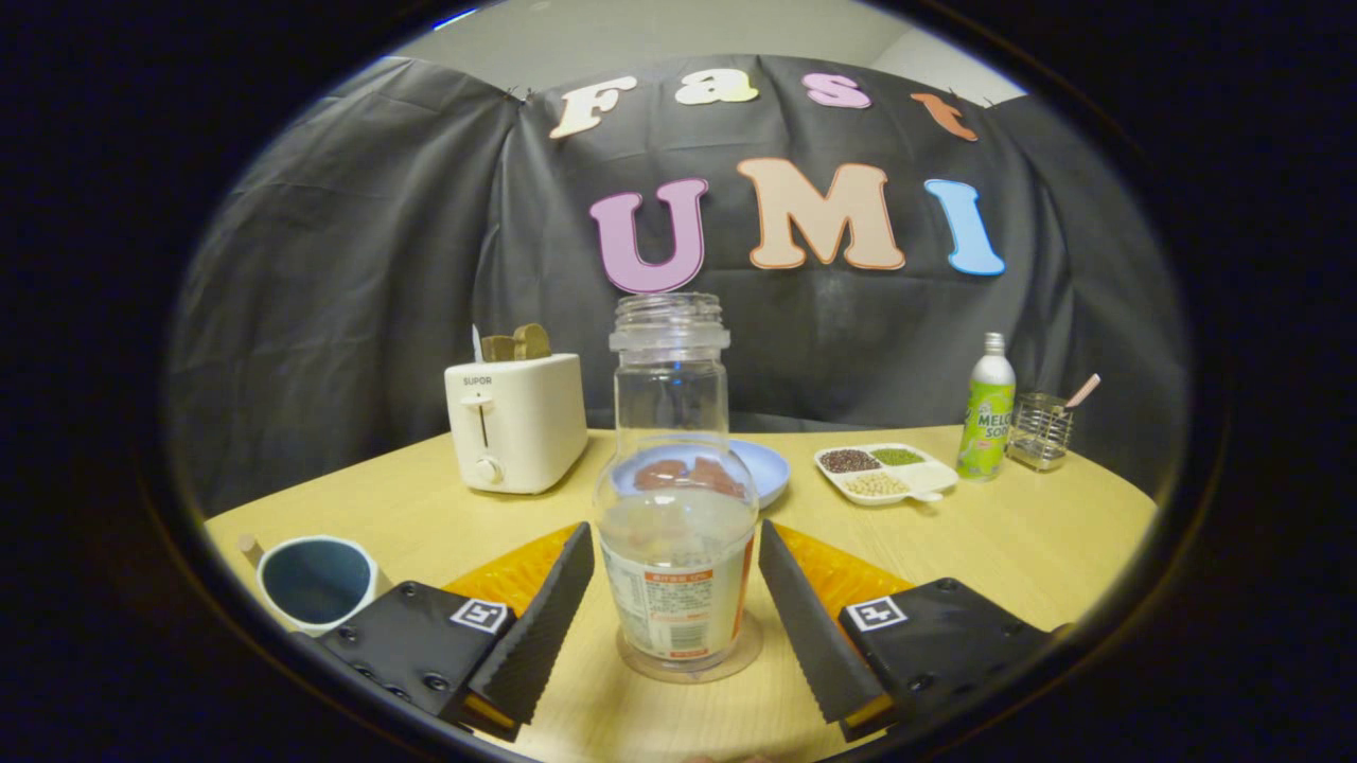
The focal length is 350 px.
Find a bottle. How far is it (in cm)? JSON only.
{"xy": [675, 498], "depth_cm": 10.8}
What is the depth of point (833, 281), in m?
0.652
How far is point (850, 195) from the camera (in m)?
0.595
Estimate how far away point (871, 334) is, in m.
0.649
